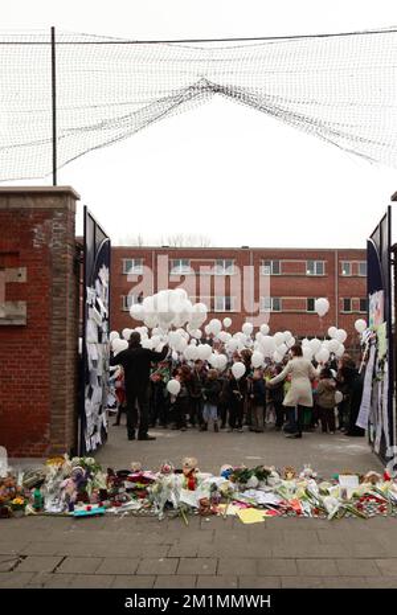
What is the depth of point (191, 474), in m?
7.377
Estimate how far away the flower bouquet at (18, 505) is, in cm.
702.3
